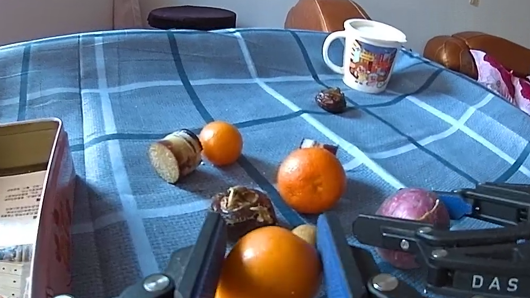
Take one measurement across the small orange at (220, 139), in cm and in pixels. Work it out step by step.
Real span ≈ 3.7 cm
Endpoints: (216, 120), (227, 164)
Span in the image = √((227 − 216)² + (164 − 120)²) = 45 px
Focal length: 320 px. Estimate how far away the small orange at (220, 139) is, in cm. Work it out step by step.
Distance from the camera = focal length × real span ÷ span in the image = 320 × 3.7 ÷ 45 = 26.3 cm
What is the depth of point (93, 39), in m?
0.372
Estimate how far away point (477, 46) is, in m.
2.160
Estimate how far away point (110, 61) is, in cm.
36.6
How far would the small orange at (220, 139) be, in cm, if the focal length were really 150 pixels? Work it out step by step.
Distance from the camera = focal length × real span ÷ span in the image = 150 × 3.7 ÷ 45 = 12.3 cm
